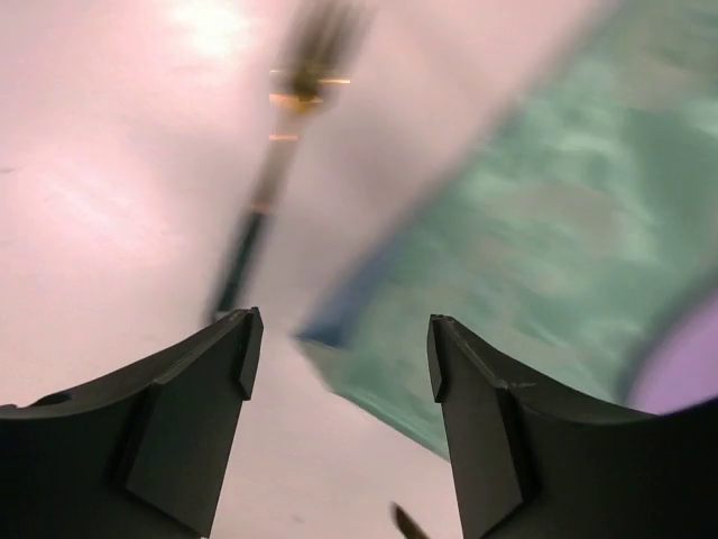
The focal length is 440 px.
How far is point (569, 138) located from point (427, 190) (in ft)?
0.27

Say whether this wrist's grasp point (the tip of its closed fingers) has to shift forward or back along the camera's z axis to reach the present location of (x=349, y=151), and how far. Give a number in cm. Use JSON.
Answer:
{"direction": "forward", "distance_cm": 7.6}

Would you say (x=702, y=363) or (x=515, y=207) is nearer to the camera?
(x=515, y=207)

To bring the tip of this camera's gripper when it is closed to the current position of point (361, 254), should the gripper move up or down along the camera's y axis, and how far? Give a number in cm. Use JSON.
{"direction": "up", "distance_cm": 2.8}

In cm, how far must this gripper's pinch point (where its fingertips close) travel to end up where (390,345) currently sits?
13.0

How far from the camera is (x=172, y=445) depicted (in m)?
0.09

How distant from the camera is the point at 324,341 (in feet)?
0.86

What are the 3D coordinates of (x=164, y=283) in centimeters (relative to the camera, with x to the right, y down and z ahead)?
(-10.7, 0.5, 24.0)

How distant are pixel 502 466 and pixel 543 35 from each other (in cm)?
21.4

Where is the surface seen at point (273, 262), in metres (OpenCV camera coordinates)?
(-0.048, -0.006, 0.245)

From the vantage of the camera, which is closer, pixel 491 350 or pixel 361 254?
pixel 491 350

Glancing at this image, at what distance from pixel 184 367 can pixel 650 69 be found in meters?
0.26

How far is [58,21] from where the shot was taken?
7.27 inches

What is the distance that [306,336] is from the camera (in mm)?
267

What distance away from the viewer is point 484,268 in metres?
0.26

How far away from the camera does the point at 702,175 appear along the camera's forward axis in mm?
256

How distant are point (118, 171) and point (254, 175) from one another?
0.07 m

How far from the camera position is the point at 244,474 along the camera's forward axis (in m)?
0.31

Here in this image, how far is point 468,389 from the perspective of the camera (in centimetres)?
10.3

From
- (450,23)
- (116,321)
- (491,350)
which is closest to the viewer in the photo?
(491,350)

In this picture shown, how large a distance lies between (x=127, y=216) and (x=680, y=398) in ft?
1.33

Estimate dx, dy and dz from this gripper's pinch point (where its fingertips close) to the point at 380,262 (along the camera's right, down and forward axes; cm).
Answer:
(1.8, -2.3, 10.0)

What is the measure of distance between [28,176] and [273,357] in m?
0.16

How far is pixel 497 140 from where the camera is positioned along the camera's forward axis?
0.23 meters

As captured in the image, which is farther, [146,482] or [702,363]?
[702,363]

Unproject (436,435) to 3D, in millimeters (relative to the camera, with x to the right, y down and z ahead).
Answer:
(55, 114, 311)

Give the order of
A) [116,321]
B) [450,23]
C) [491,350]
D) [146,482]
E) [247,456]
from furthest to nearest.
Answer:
[247,456], [116,321], [450,23], [491,350], [146,482]
